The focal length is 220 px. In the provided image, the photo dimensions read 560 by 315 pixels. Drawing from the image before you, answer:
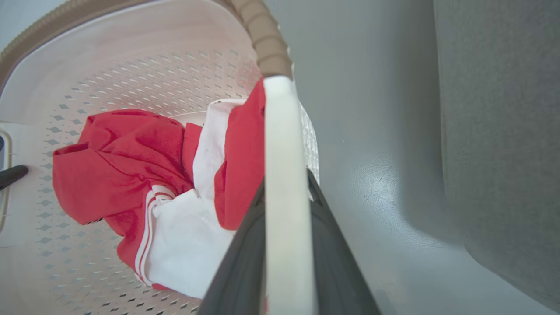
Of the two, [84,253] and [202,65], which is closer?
[202,65]

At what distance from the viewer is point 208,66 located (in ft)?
0.52

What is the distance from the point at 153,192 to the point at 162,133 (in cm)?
5.5

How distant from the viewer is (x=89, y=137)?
19.1 cm

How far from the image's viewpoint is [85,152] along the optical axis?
0.17 meters

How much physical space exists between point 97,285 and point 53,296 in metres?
0.03

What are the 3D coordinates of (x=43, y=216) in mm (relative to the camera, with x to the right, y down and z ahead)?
(-233, 59, 196)

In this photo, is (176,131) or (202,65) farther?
(176,131)

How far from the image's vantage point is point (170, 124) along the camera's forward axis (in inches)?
8.06

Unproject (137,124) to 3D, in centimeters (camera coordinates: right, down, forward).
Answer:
(-13.4, -3.0, 19.6)

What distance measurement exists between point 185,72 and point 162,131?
0.06 m

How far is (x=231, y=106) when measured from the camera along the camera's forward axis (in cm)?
18.0

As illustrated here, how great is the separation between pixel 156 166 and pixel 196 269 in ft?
0.30

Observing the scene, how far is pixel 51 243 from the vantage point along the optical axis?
7.77 inches

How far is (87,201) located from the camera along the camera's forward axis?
183 millimetres

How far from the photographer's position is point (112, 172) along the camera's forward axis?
176 millimetres

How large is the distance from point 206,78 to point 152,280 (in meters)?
0.18

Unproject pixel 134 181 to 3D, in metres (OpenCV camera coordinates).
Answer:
(-0.126, 0.021, 0.179)

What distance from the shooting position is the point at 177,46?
0.14 metres
